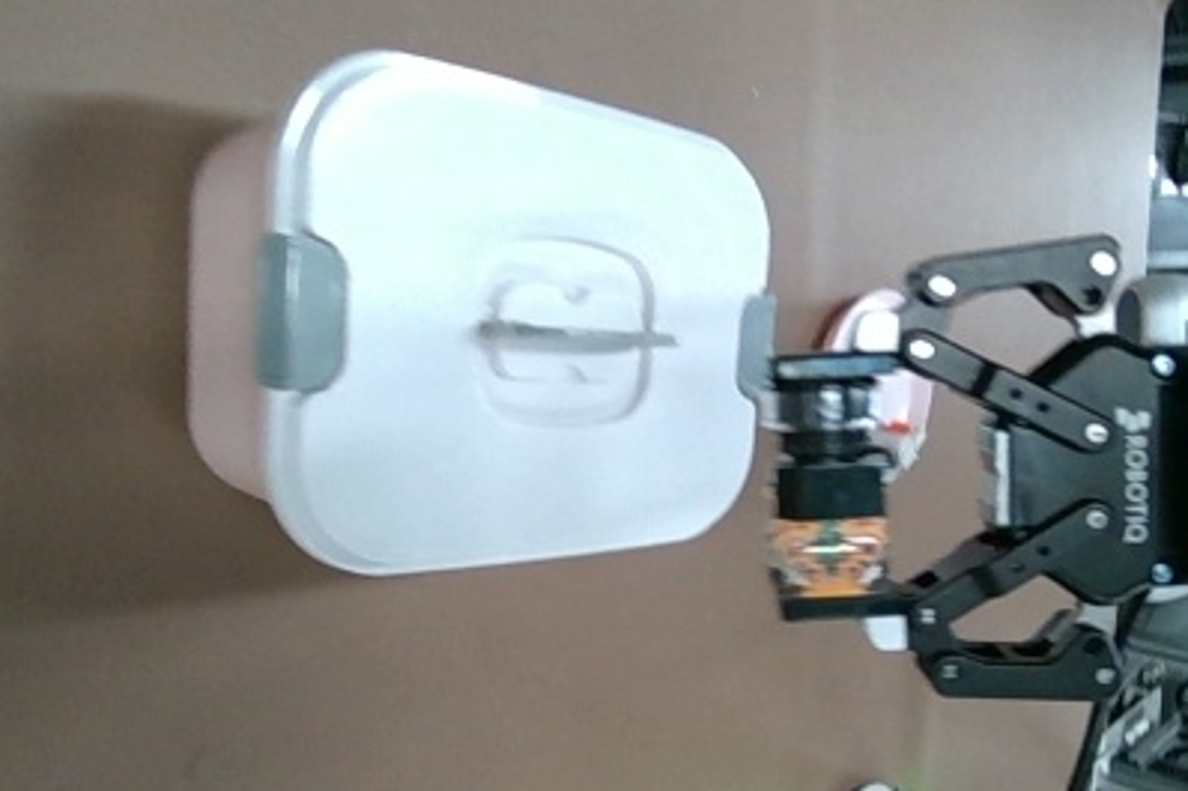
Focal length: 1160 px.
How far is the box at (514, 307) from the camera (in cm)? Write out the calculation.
Actual span ≈ 23.8 cm
Edges: (501, 563), (526, 83)
Apparent span = √((526 − 501)² + (563 − 83)²) = 481 px
Distance from the camera = focal length × actual span ÷ apparent span = 1160 × 23.8 ÷ 481 = 57.4 cm
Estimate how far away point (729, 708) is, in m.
1.012
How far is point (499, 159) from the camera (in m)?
0.556
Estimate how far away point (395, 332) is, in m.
0.527
